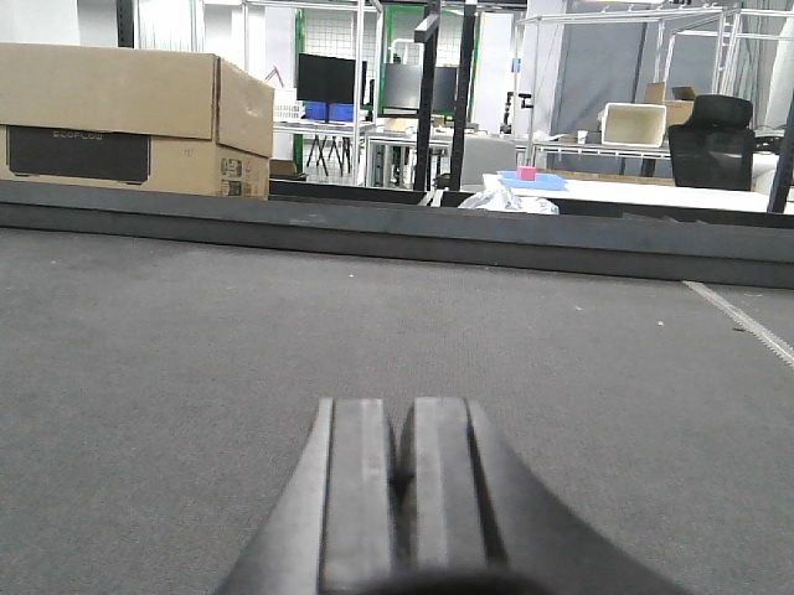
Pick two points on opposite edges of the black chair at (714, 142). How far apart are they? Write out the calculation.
True span ≈ 36.9 cm
Edges: (669, 142), (754, 142)
Span in the image = 754 − 669 = 85 px
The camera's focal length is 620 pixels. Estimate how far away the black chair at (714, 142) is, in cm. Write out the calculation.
Distance from the camera = focal length × true span ÷ span in the image = 620 × 36.9 ÷ 85 = 269.2 cm
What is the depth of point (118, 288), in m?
0.743
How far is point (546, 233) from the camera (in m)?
0.905
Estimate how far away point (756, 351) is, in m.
0.655
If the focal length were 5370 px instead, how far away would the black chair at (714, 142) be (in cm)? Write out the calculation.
Distance from the camera = focal length × true span ÷ span in the image = 5370 × 36.9 ÷ 85 = 2331.2 cm
